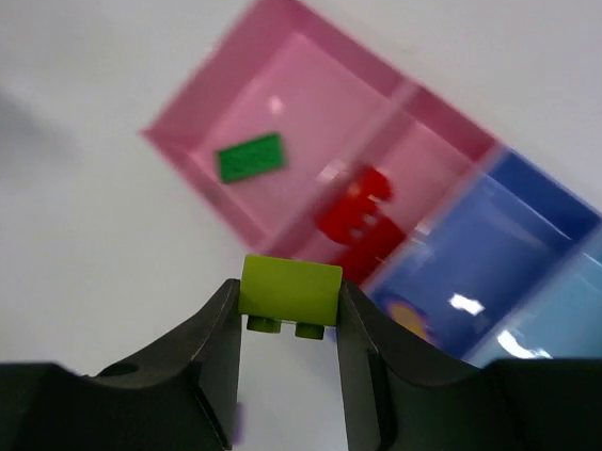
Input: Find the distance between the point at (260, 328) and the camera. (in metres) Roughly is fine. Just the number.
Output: 0.14
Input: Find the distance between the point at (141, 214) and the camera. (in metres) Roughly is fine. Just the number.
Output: 0.42
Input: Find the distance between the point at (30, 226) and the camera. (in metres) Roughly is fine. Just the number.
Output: 0.46
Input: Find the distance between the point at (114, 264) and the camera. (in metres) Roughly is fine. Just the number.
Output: 0.42
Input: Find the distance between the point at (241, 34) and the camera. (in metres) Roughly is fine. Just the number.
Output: 0.35
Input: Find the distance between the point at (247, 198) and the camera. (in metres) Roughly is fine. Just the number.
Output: 0.39
